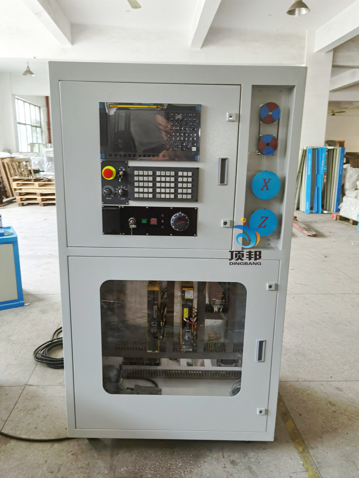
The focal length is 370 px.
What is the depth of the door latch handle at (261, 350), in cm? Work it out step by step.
Edges: (261, 339), (259, 362)
Actual span ≈ 10.1 cm
Apparent span = sqrt((261 - 259)^2 + (362 - 339)^2) = 23 px
Distance from the camera = focal length * actual span / apparent span = 370 * 10.1 / 23 = 162.5 cm
